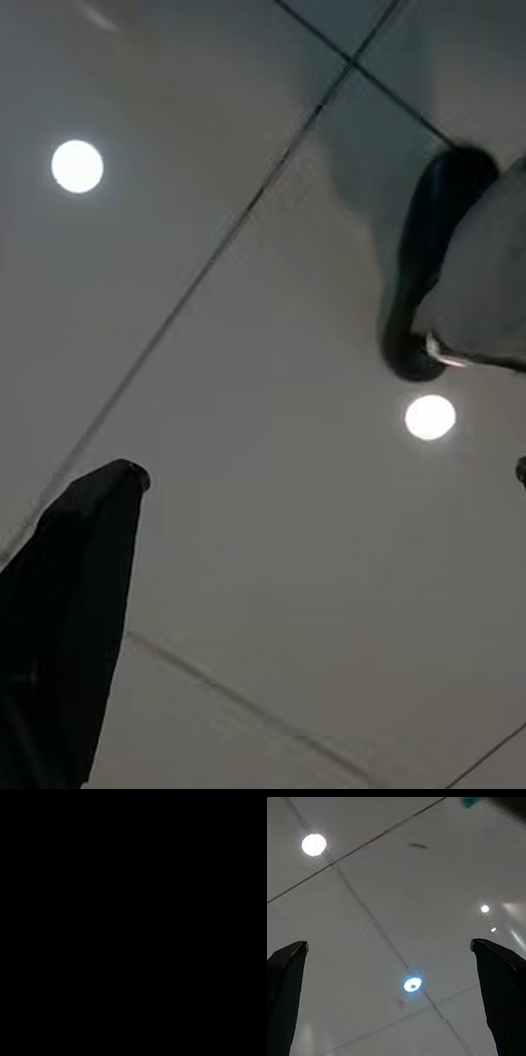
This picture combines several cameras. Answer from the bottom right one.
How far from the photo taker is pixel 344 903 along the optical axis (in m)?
0.756

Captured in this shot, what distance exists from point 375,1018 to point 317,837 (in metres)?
0.577

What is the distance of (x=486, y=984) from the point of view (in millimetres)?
110

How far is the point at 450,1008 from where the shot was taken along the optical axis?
40.79 inches

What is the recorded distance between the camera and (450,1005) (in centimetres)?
102.5

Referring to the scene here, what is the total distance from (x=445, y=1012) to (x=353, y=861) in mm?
591

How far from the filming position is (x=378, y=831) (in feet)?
2.219

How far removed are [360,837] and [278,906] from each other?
25.3 cm

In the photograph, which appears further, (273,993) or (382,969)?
(382,969)

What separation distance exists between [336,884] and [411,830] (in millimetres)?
211

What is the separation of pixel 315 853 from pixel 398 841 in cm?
18.9

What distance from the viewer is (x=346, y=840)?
2.207 feet

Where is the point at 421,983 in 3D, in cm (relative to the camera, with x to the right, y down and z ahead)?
(7.1, 16.4, 94.7)

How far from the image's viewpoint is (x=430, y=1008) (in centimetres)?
101.3

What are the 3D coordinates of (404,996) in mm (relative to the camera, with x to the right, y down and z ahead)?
(23, 206, 956)

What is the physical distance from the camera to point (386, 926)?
81.8 cm

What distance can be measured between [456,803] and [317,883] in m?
0.356

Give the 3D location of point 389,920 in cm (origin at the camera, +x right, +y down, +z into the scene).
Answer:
(-1.9, -1.7, 81.1)

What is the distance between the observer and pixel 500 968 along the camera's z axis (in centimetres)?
9.9

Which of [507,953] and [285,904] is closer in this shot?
[507,953]
